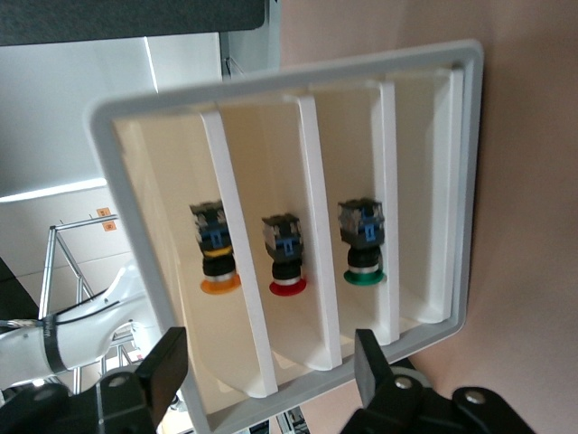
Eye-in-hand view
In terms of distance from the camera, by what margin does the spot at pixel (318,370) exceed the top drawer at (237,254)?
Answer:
Approx. 87 mm
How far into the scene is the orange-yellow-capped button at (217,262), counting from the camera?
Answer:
Approx. 301 mm
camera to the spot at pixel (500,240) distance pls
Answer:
Approx. 310 mm
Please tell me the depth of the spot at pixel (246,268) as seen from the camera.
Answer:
Approx. 256 mm
